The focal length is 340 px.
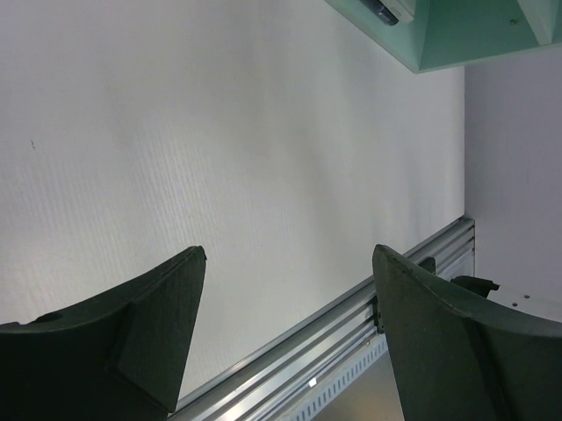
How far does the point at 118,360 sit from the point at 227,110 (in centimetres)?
30.7

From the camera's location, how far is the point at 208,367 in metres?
0.374

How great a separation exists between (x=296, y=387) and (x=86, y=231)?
34.7cm

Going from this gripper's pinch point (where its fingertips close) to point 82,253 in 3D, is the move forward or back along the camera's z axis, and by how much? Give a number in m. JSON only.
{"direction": "forward", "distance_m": 0.130}

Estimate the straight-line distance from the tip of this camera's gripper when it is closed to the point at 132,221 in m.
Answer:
0.205

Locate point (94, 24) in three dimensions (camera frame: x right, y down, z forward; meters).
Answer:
(-0.149, -0.146, 0.265)

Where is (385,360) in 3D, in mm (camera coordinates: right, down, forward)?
(184, 273, 623)

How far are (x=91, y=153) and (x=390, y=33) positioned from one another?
17.20 inches

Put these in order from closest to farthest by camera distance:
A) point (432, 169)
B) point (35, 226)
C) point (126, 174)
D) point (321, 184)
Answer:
point (35, 226), point (126, 174), point (321, 184), point (432, 169)

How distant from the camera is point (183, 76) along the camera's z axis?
0.316 meters

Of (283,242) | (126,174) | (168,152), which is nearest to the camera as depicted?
(126,174)

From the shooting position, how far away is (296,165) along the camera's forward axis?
0.422 m

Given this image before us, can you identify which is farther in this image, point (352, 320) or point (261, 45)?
point (352, 320)

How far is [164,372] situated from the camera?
0.102 meters

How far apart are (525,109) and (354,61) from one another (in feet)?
1.401

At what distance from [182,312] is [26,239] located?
0.682 ft

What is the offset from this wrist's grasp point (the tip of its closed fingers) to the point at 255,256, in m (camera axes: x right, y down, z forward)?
(-0.035, 0.034, 0.250)

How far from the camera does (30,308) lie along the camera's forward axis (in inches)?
10.25

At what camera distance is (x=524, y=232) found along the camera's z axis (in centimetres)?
74.3

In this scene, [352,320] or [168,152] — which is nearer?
[168,152]

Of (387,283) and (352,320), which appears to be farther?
(352,320)

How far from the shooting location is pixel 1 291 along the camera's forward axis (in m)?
0.248

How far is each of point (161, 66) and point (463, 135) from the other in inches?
25.51

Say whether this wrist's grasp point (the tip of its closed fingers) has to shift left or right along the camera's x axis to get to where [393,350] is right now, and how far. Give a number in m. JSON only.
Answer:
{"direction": "right", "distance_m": 0.037}

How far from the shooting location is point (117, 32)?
0.904ft

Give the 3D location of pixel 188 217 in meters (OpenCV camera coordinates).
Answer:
(-0.095, 0.006, 0.337)

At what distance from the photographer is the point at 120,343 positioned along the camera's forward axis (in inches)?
3.02
